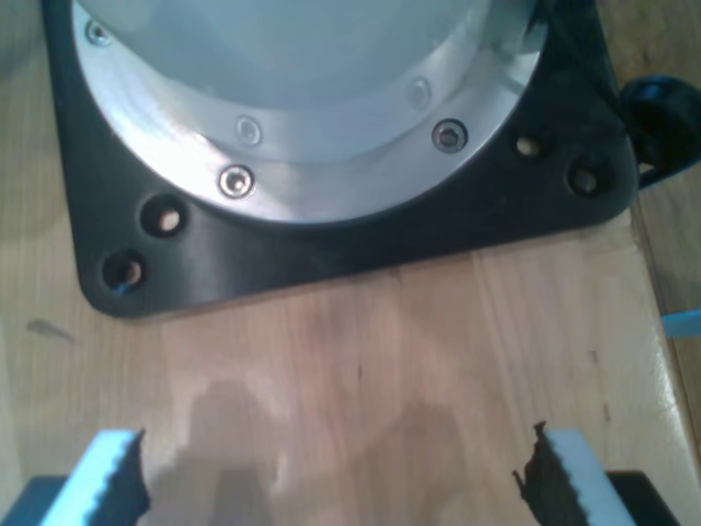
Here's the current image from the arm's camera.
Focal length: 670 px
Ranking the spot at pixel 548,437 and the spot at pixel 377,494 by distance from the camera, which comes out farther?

spot at pixel 377,494

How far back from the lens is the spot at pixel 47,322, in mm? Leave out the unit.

179

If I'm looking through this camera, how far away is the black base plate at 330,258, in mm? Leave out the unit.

172

